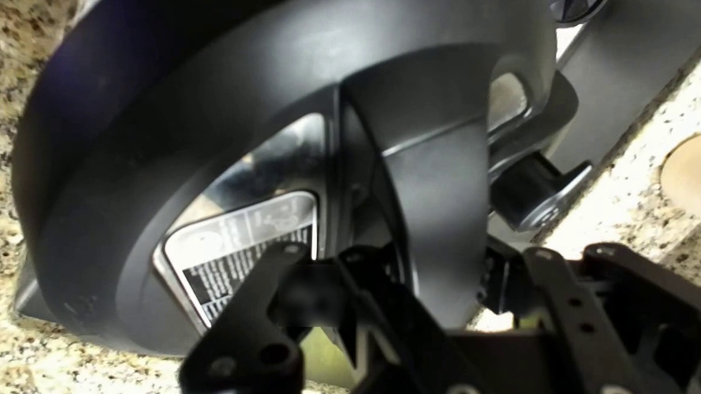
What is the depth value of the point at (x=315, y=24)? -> It's about 0.10 metres away.
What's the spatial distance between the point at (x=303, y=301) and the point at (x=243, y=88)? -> It comes to 0.06 metres.
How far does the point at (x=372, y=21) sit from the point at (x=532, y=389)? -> About 0.09 metres, straight-line.
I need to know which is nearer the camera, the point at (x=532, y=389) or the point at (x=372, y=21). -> Should be the point at (x=532, y=389).
